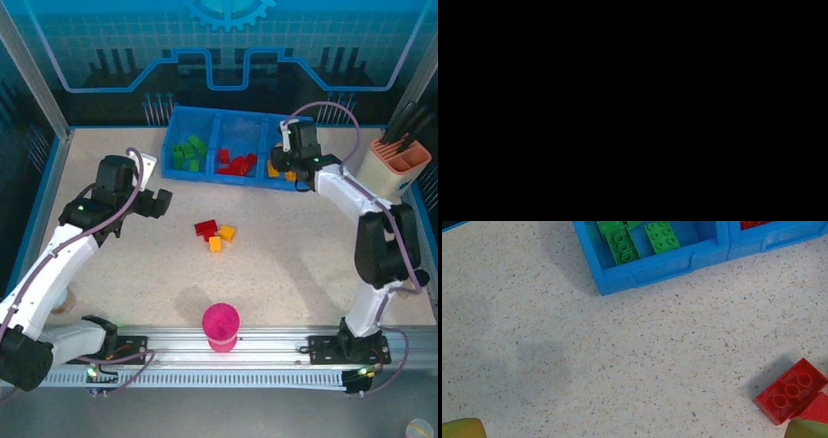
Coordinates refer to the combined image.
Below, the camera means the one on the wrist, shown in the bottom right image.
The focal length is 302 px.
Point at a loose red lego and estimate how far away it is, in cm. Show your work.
Location: (791, 392)
Opposite edges: (766, 415), (819, 371)
Apparent size = √((819 - 766)² + (415 - 371)²) = 69 px
Real size ≈ 6.7 cm
Distance = focal length × real size / apparent size = 302 × 6.7 / 69 = 29.3 cm
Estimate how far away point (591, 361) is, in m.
0.36
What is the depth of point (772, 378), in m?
0.32
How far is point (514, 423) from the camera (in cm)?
34.5
